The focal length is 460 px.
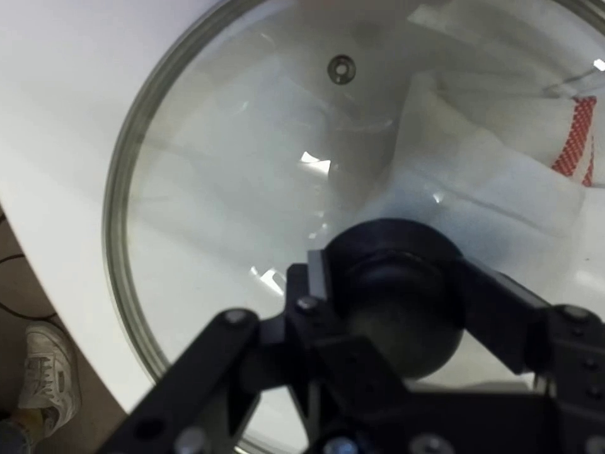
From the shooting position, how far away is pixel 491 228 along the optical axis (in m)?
0.17

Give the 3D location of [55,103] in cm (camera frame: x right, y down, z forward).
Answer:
(-11.2, -5.6, 20.9)

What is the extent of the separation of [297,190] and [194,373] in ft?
0.39

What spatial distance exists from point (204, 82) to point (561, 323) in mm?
157

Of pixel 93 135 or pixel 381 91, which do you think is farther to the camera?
pixel 93 135

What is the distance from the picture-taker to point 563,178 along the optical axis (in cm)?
17.1

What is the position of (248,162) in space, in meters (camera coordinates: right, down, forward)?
(-0.024, -0.028, 0.202)

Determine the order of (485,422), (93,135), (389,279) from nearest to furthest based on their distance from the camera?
(485,422), (389,279), (93,135)

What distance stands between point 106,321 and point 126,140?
0.328 feet

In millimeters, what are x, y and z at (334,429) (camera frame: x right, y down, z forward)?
(6, 39, 89)

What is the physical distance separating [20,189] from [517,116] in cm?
22.5

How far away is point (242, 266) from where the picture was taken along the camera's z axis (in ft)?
0.71

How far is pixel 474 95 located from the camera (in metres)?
0.18

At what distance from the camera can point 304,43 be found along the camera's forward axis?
0.19 m

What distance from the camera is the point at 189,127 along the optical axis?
20.0cm

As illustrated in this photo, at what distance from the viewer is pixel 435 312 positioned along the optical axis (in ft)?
0.49

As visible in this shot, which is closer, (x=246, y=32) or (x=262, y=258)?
(x=246, y=32)

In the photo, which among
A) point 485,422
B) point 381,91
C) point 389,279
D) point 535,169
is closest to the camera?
point 485,422

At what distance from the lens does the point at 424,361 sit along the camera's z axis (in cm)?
15.5

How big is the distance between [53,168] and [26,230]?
0.04m

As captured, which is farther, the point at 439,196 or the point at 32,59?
the point at 32,59

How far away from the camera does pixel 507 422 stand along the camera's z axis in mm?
89

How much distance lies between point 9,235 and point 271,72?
1056mm
